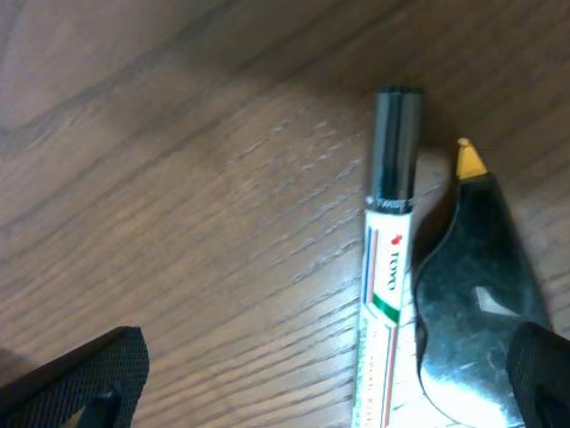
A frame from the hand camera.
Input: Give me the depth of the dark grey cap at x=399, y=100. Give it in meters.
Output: Around 0.110 m.
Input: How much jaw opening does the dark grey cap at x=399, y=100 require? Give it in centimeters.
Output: 1.3 cm
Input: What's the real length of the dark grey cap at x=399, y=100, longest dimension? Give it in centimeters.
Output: Around 3.7 cm, longest side.
